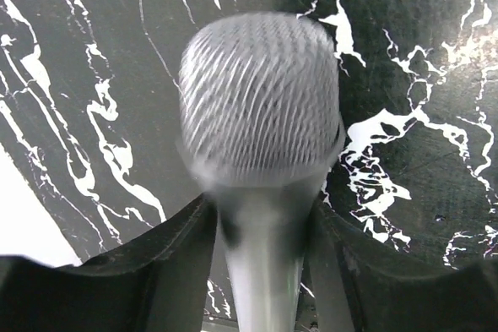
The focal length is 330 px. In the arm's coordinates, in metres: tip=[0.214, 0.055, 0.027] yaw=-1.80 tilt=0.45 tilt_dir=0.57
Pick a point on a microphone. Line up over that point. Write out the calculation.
Microphone: pixel (263, 137)
Going straight down, the gripper lands at: (259, 201)
Error right in the picture ~ 0.011 m
Error up in the picture ~ 0.047 m
Picture right, in the arm's axes = (cos(yaw), sin(yaw)) = (cos(-1.80), sin(-1.80)) = (-0.227, -0.974)
Picture up, in the arm's axes = (-sin(yaw), cos(yaw)) = (0.974, -0.227)
Move = error right * picture right + error up * picture up = 0.011 * (-0.227, -0.974) + 0.047 * (0.974, -0.227) = (0.043, -0.021) m
Target = tip + move = (0.214, 0.055) + (0.043, -0.021) = (0.257, 0.034) m
Distance to move = sqrt(0.043**2 + (-0.021)**2) = 0.048 m
Lined up before the move (within 0.02 m)? 0.048 >= 0.02, so no
